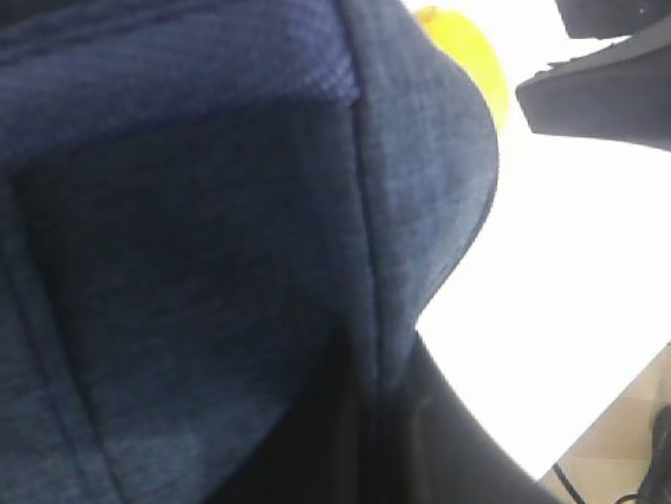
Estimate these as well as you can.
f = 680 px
* **the point at 139,281 z-depth:** 4.6 inches.
* **the bag cloth near 170,238 or the point at 581,461 farther away:** The point at 581,461.
* **measured distance the bag cloth near 170,238 to the point at 310,475:** 2.1 inches.
